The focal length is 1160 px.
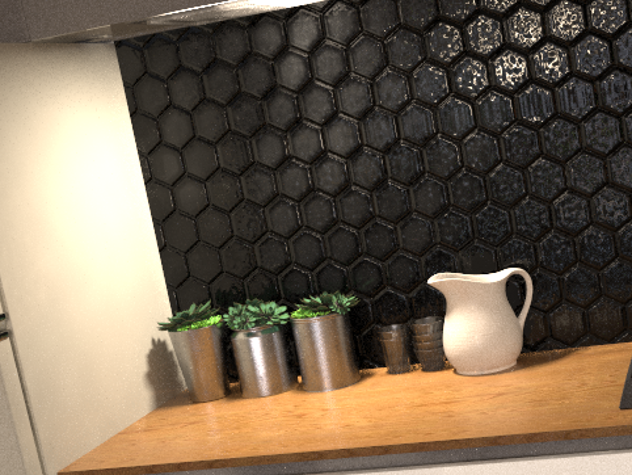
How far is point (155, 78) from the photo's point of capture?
8.97 feet

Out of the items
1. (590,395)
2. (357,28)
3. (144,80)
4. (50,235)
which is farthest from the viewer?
(144,80)

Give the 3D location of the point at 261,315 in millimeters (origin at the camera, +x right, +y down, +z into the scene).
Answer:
(-121, 176, 2620)

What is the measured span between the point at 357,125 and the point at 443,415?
0.73 meters

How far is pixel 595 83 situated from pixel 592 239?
0.33 metres

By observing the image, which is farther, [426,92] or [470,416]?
[426,92]

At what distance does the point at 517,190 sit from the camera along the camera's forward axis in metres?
2.50

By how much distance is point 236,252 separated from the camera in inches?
108

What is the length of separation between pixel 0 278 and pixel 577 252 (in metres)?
1.18

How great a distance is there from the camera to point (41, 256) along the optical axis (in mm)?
2349

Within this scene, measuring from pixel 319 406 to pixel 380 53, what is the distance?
0.77 meters

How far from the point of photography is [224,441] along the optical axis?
228cm

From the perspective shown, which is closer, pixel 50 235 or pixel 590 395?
pixel 590 395

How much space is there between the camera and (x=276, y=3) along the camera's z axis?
2.42 m

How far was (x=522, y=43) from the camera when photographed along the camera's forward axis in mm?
2449

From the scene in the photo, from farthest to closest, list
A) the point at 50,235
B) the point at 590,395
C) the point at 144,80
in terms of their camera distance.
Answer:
1. the point at 144,80
2. the point at 50,235
3. the point at 590,395

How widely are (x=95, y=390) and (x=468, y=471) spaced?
0.86 m

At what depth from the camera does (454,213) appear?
101 inches

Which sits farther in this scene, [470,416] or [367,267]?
[367,267]

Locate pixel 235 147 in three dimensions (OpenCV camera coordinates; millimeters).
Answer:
(-181, -202, 2697)

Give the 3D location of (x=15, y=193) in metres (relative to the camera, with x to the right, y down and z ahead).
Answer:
(-0.57, -0.08, 2.30)

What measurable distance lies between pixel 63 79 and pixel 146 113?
27 centimetres

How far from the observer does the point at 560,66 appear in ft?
7.97
